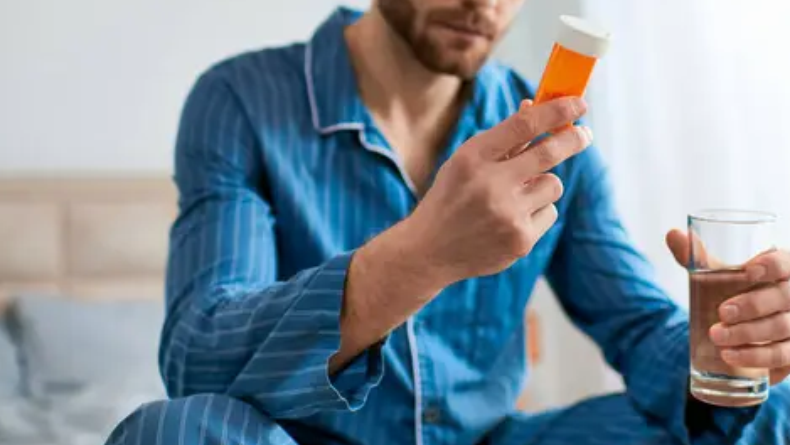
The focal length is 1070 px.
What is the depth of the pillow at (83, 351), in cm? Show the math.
Endpoints: (4, 323), (162, 323)
Physical size ~ 35.2 cm
Apparent size = 162 - 4 = 158 px
Depth = focal length * physical size / apparent size = 1070 * 35.2 / 158 = 238.4 cm
